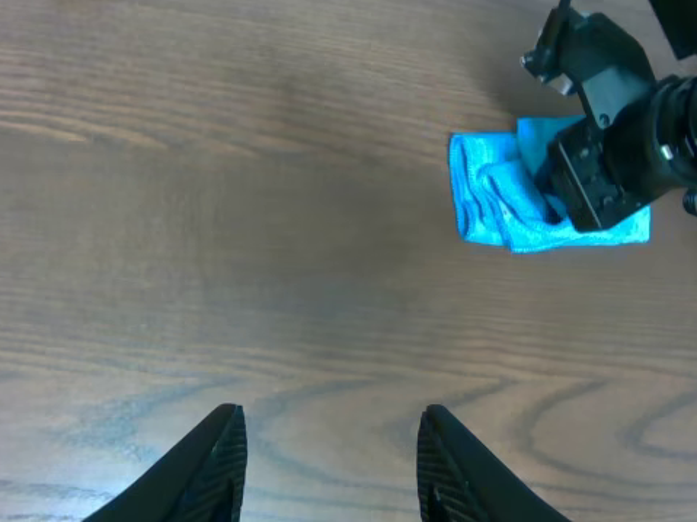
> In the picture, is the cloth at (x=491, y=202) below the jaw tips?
no
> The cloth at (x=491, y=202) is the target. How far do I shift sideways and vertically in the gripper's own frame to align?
right by 13.4 centimetres; down by 5.6 centimetres
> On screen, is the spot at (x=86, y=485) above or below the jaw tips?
below
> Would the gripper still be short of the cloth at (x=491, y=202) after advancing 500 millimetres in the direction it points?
no
